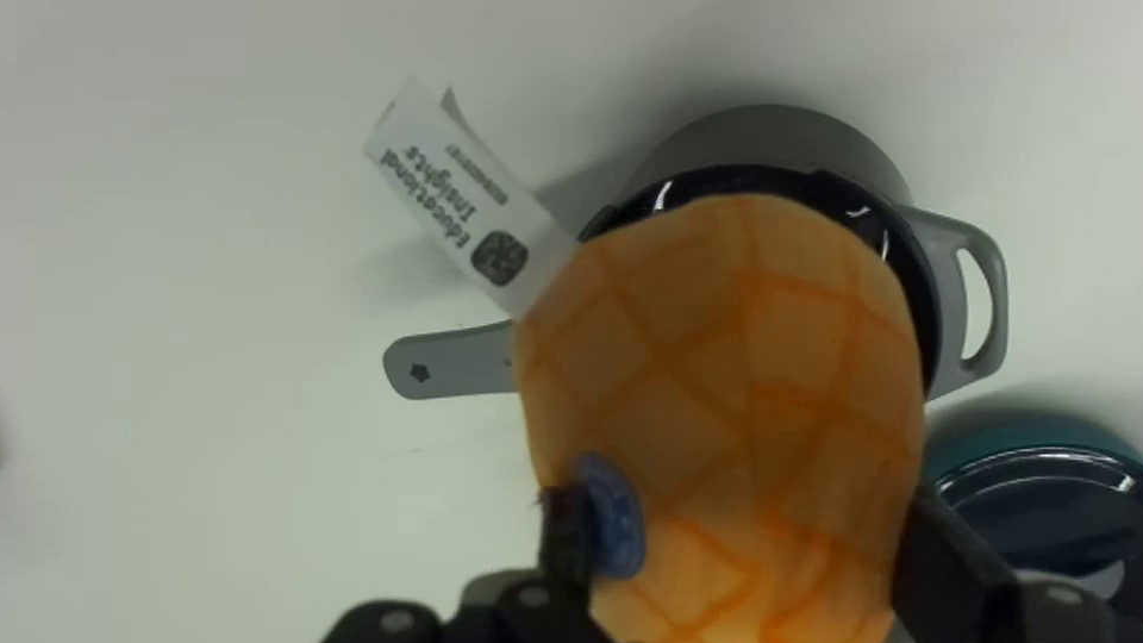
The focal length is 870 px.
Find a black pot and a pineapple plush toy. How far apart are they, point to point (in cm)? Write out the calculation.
Black pot: at (780, 141), depth ≈ 25.6 cm
Pineapple plush toy: at (730, 442), depth ≈ 14.8 cm
Gap in the image plane ≈ 9.3 cm
Depth gap = 25.6 - 14.8 = 10.8 cm
Straight-line distance = √(gap in the image plane² + depth gap²) = √(9.3² + 10.8²) = 14.3 cm
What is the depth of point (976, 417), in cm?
36.4
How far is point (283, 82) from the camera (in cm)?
33.8
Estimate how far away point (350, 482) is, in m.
0.432
